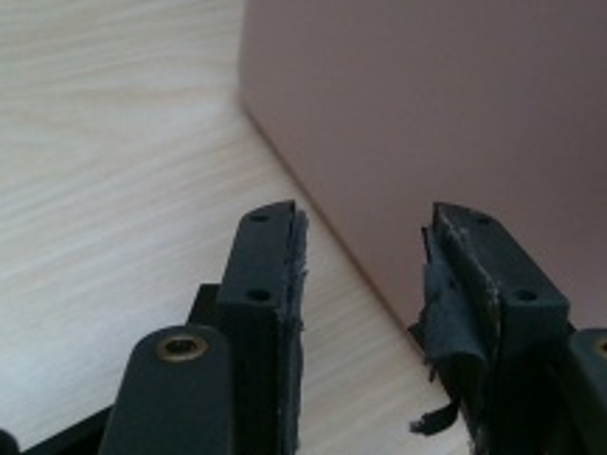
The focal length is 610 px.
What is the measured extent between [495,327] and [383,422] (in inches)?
3.30

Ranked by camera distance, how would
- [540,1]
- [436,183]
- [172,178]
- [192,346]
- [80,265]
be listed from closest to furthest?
[192,346] → [540,1] → [436,183] → [80,265] → [172,178]

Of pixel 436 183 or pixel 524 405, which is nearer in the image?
pixel 524 405

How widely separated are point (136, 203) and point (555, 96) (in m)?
0.116

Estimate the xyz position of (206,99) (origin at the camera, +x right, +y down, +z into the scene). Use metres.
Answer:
(-0.033, -0.044, 0.209)

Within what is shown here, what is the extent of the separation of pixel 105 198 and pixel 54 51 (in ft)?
0.218

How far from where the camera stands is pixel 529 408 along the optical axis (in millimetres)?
78

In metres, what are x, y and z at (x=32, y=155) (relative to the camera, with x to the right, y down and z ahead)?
(-0.080, -0.021, 0.180)

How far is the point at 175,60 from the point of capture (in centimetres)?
21.8

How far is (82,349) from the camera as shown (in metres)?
0.148

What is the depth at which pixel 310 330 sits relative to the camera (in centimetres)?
16.4

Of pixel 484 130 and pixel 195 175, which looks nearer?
pixel 484 130

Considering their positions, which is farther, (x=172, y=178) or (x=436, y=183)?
(x=172, y=178)

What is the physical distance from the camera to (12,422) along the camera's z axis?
135 mm

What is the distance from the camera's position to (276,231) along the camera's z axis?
0.312ft

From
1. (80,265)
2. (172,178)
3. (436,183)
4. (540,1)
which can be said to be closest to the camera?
(540,1)

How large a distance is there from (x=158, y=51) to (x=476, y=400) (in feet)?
0.589

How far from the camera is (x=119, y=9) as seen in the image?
229 millimetres

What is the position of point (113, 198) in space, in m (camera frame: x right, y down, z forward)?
(-0.055, -0.008, 0.177)

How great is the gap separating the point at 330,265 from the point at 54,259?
75 millimetres

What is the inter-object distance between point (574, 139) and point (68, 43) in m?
0.172

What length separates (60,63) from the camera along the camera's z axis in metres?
0.205

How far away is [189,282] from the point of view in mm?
166
